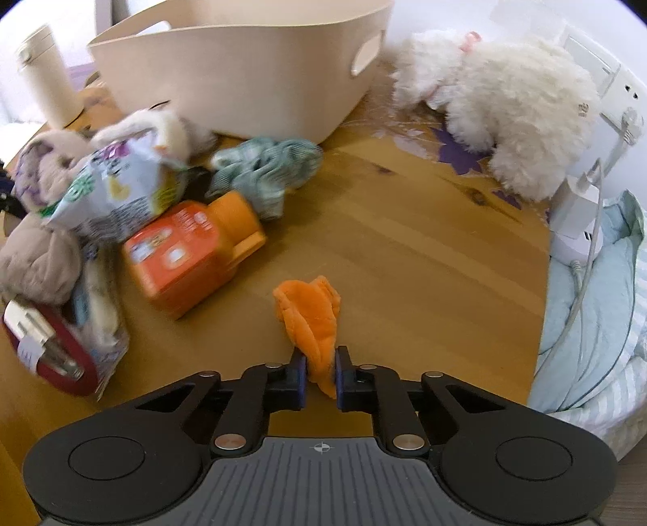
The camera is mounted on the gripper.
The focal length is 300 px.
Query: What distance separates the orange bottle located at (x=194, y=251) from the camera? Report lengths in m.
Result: 0.154
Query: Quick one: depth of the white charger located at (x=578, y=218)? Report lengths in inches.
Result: 8.8
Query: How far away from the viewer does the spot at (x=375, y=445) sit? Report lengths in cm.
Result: 5.7
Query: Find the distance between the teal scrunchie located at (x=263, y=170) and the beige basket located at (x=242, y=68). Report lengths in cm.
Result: 8.1
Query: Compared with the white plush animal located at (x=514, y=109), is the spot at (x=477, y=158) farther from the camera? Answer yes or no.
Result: Yes
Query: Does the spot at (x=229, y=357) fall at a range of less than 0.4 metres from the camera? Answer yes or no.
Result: Yes
